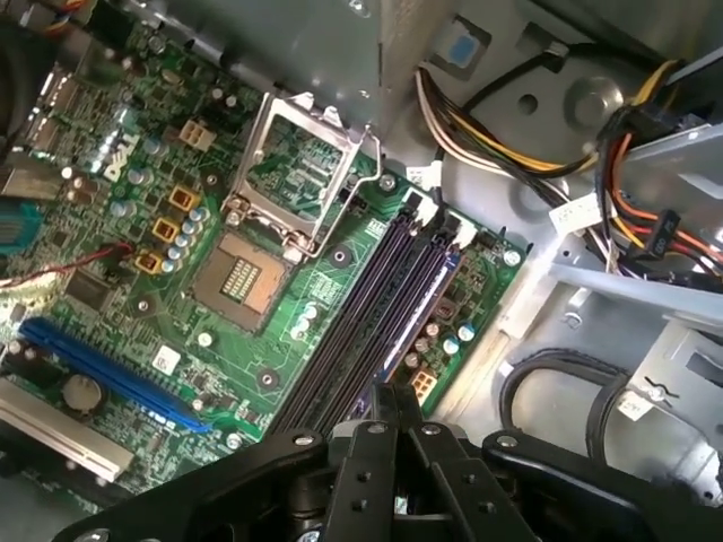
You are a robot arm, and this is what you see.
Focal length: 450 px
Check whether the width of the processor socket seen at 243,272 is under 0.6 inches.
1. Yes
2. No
2. No
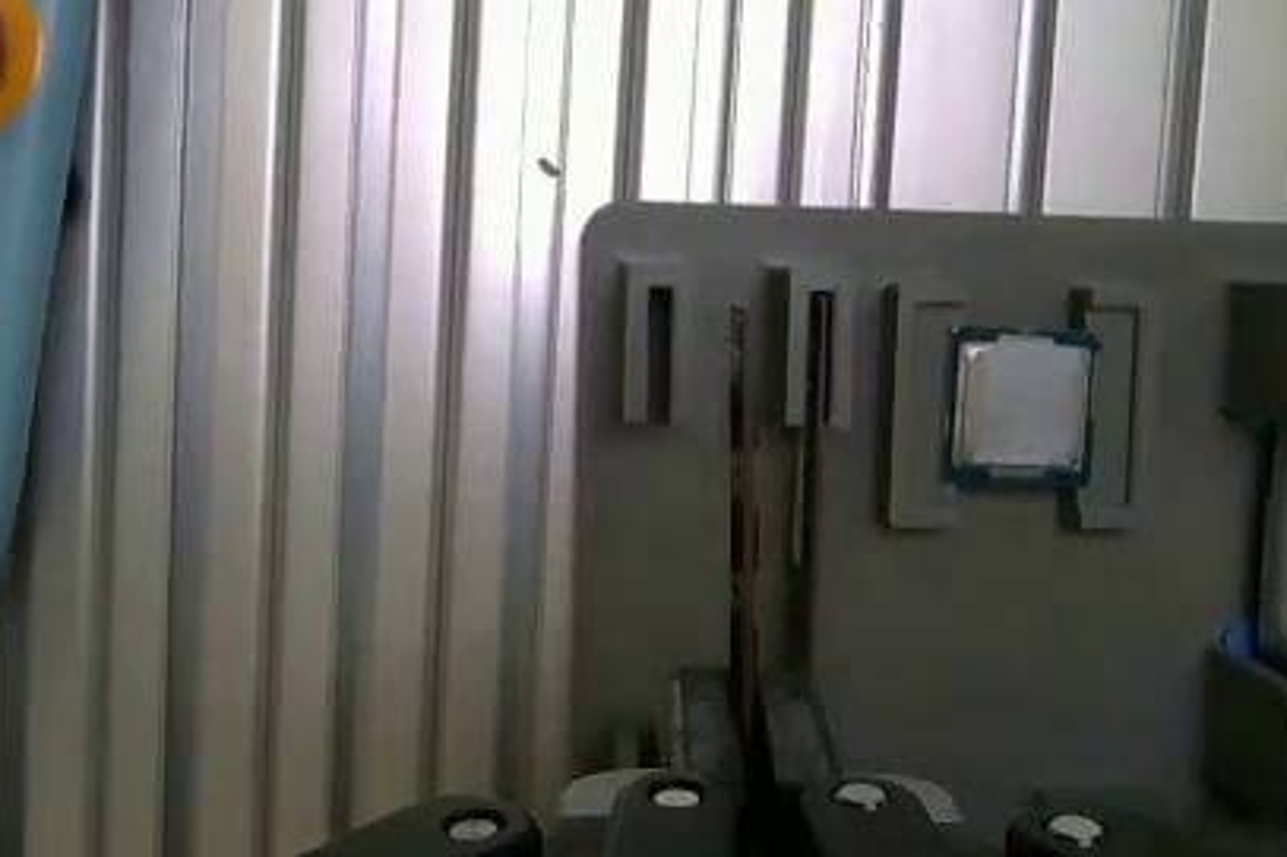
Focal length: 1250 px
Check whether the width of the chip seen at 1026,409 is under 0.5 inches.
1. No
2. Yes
1. No
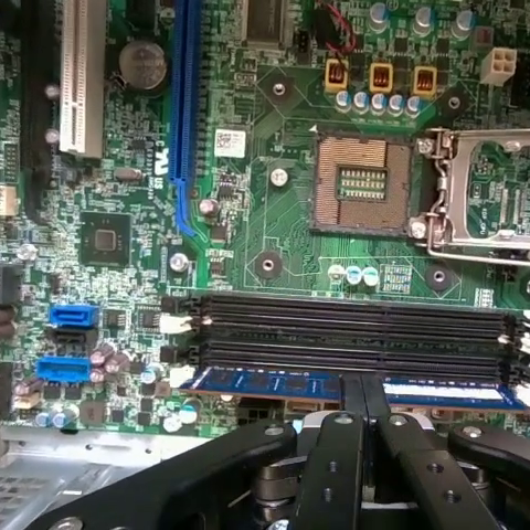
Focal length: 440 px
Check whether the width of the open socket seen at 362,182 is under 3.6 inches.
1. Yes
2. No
1. Yes
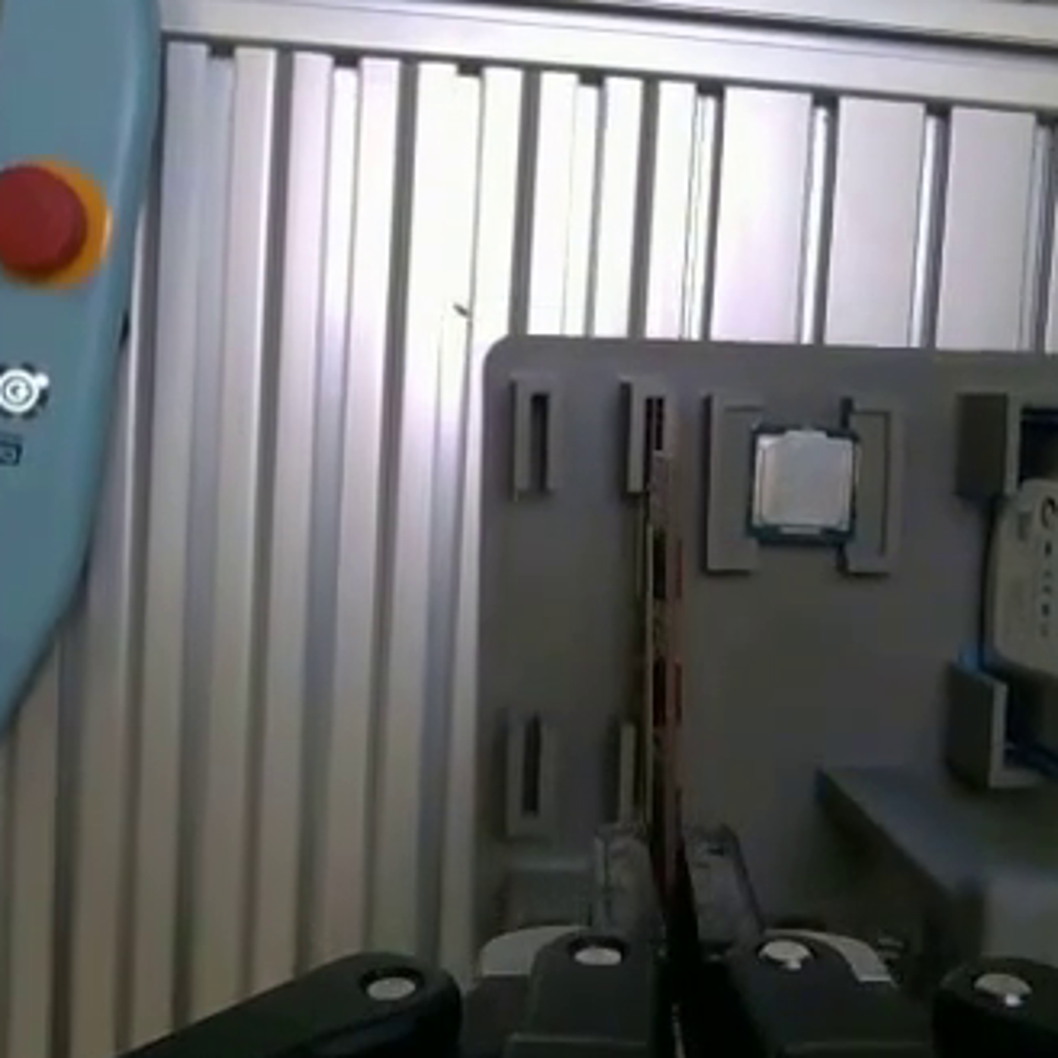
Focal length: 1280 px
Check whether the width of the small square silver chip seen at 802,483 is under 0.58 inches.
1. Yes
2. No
2. No
